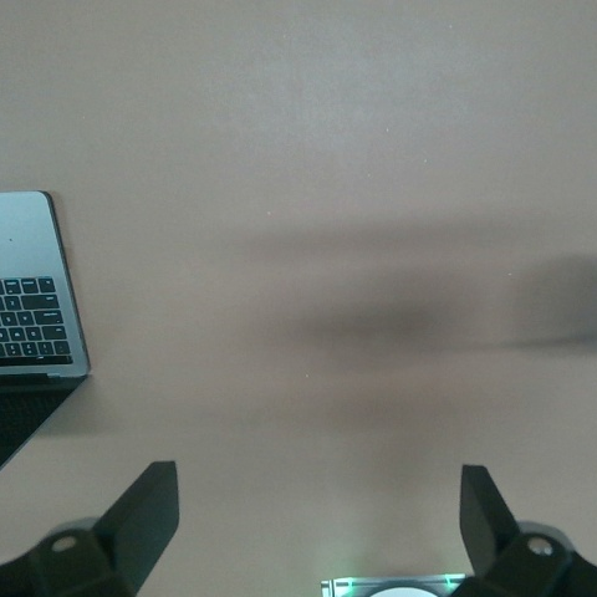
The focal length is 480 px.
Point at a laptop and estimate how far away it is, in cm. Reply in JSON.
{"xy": [20, 345], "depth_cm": 54.4}
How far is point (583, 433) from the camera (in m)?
0.580
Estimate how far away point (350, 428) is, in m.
0.580
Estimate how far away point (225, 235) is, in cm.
51.0
